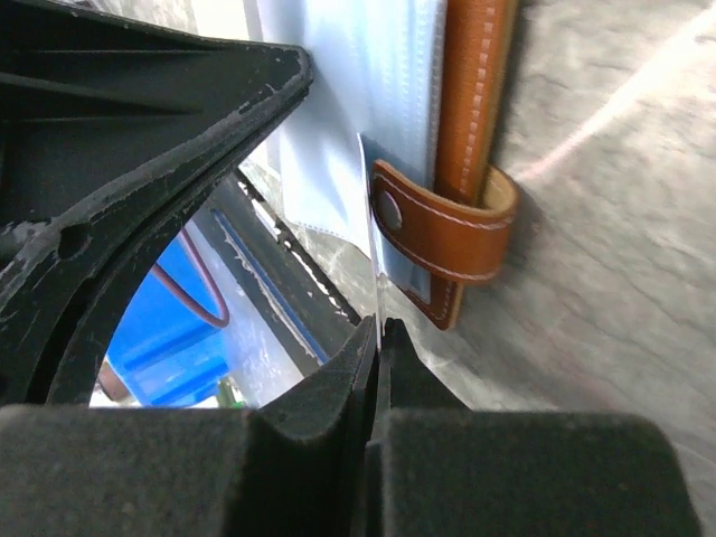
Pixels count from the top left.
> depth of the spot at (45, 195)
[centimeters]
12.1 cm.
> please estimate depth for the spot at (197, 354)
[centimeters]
58.5 cm.
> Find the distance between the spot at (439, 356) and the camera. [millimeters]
173 mm.
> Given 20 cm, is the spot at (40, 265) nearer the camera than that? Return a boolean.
True
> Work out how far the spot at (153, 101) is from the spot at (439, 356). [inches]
4.7 in.
